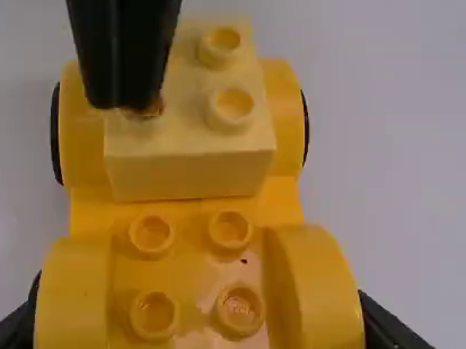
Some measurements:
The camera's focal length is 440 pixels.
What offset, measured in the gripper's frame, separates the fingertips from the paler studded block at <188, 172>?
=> 2 mm to the left, then 34 mm up, then 2 mm forward
